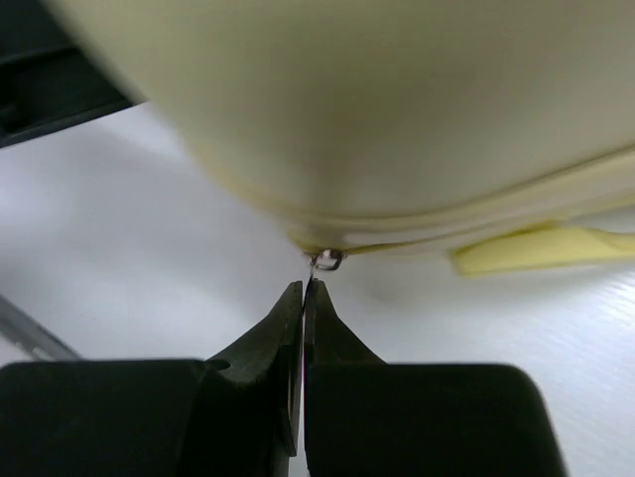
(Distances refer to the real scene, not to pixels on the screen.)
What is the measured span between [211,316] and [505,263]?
0.185 metres

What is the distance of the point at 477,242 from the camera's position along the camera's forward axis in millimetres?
223

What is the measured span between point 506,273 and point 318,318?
15.7 centimetres

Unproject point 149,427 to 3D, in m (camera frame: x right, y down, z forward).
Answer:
(-0.014, 0.016, 0.032)

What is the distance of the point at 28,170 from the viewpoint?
0.345m

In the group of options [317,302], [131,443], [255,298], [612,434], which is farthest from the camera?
[255,298]

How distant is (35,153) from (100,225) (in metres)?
0.107

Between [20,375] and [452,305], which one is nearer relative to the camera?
[20,375]

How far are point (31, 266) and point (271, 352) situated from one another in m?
0.323

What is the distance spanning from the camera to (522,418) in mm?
32

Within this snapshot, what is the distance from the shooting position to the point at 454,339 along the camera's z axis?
22.2cm

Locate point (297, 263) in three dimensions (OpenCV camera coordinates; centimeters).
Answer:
(-1.3, 1.8, 25.8)

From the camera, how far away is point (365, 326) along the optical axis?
236 millimetres

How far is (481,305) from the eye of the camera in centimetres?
22.3

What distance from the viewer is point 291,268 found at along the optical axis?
0.848ft

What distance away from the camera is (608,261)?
0.680 ft

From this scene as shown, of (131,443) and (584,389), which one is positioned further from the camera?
(584,389)
